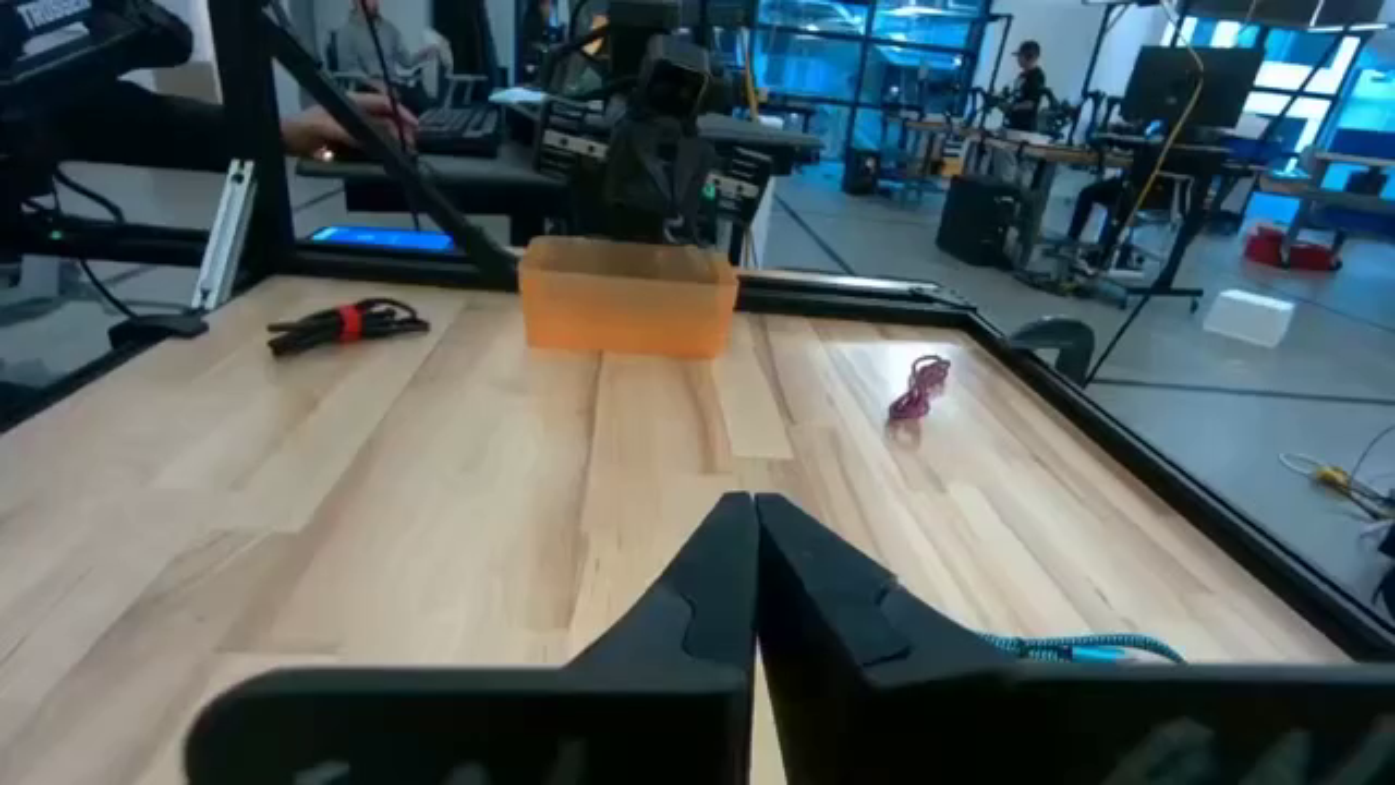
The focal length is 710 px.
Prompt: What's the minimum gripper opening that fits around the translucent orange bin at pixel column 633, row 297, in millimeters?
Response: 172 millimeters.

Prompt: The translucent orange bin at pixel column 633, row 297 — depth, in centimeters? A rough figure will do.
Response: 57 centimeters.

